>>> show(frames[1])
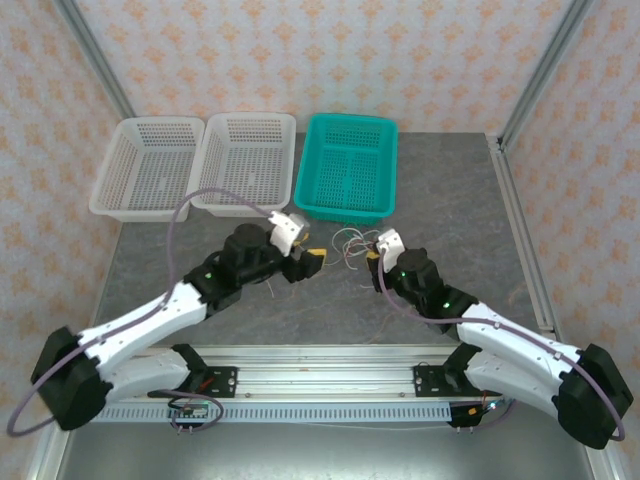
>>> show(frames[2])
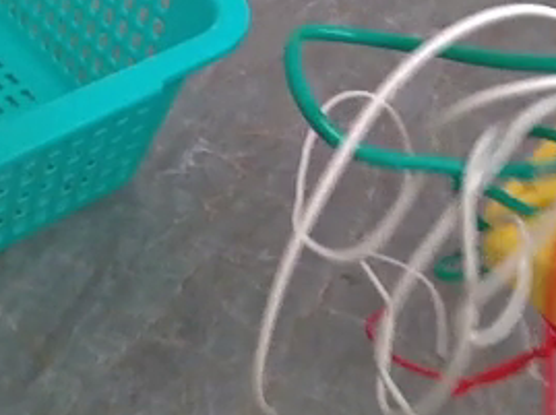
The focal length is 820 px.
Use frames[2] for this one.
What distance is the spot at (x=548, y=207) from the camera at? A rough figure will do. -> 20 cm.
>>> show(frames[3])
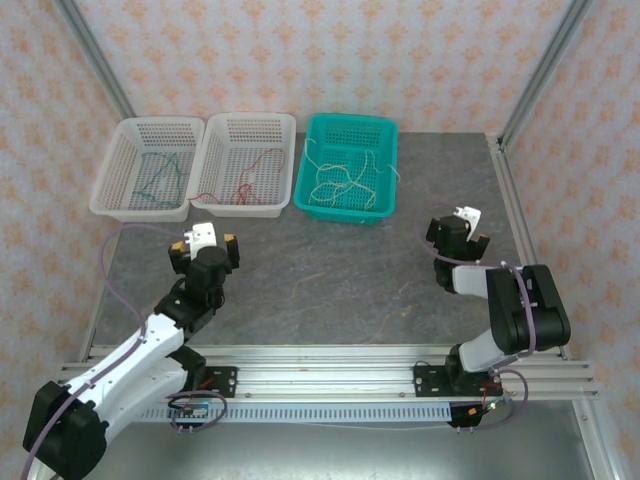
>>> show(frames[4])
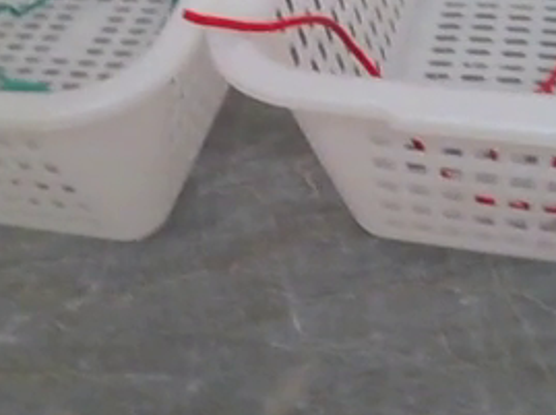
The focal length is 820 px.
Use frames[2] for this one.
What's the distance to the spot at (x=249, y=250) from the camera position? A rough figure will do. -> 38 cm.
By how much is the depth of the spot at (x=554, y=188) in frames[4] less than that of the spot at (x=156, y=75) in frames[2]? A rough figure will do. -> 5 cm.
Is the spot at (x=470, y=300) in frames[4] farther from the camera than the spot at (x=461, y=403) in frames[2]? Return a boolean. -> False
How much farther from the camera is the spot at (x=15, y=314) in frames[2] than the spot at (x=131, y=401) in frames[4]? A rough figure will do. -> 5 cm.
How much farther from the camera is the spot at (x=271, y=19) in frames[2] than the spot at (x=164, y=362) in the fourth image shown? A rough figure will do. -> 21 cm.
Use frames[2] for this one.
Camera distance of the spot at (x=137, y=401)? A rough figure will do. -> 32 cm.
